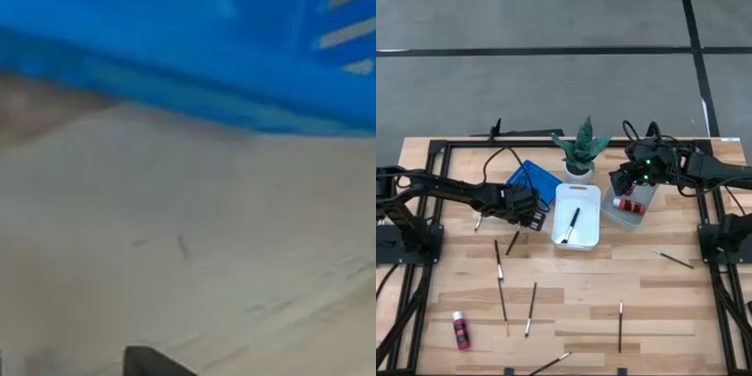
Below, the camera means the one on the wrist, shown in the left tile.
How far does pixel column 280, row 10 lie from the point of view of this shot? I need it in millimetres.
about 133 mm
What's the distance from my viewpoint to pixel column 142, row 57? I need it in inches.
about 2.5 in
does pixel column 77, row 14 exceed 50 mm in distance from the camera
yes
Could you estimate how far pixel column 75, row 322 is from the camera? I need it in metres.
about 0.116 m
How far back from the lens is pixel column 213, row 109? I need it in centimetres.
about 10.6 cm
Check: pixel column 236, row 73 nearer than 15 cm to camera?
yes
